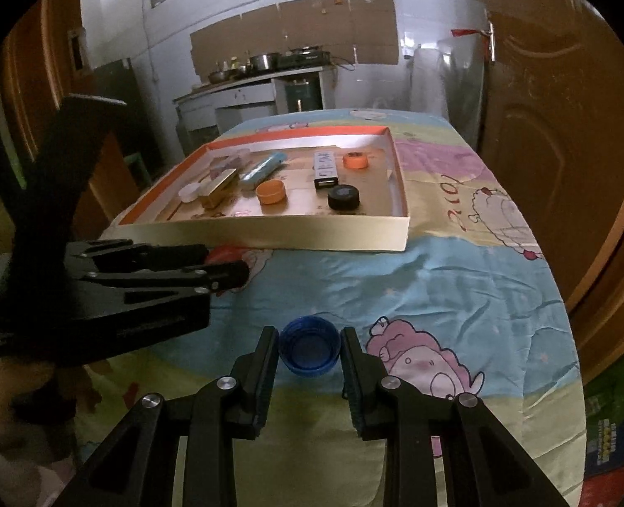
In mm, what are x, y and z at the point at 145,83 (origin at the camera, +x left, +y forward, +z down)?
(1767, 1851, -1863)

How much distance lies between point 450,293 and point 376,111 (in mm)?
543

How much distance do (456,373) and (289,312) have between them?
0.361 ft

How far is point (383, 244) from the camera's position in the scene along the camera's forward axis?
0.604 feet

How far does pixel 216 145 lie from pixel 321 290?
13.63 inches

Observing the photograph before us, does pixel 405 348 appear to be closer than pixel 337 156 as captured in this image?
Yes

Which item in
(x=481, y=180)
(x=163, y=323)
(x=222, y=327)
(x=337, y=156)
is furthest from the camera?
(x=337, y=156)

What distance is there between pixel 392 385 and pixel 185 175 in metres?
0.39

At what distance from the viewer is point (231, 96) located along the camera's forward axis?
1523 mm

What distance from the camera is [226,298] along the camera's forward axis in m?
0.18

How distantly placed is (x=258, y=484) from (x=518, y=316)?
18.9cm

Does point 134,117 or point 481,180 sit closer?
point 481,180

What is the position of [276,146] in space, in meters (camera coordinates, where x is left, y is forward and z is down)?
(0.054, 0.374, -0.168)

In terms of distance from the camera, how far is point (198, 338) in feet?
0.51

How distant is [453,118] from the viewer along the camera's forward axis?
131.8cm

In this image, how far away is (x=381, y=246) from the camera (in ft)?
0.61

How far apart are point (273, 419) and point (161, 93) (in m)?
3.06

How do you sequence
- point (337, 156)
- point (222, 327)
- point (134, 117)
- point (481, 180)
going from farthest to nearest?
point (134, 117), point (337, 156), point (481, 180), point (222, 327)

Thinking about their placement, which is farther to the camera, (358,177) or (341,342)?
(358,177)

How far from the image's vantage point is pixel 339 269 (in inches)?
7.21

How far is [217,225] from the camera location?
0.662ft

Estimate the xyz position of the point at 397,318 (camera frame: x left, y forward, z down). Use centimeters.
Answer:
(-5.2, 14.8, 3.9)

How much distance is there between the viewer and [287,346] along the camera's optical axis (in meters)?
0.12
